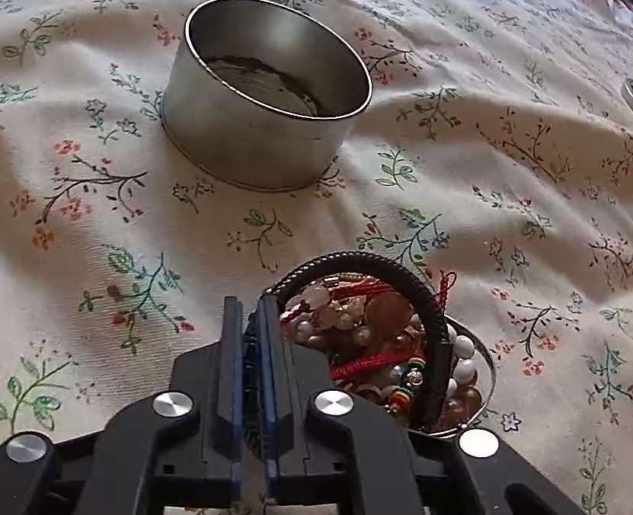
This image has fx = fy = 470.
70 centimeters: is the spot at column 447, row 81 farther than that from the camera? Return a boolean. False
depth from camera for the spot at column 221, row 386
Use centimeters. 8.7 centimeters
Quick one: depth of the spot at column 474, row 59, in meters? 0.318 meters
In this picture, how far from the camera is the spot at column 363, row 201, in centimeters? 23.6 centimeters
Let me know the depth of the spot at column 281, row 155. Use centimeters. 20.6 centimeters
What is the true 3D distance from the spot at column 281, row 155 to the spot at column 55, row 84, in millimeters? 121 millimeters
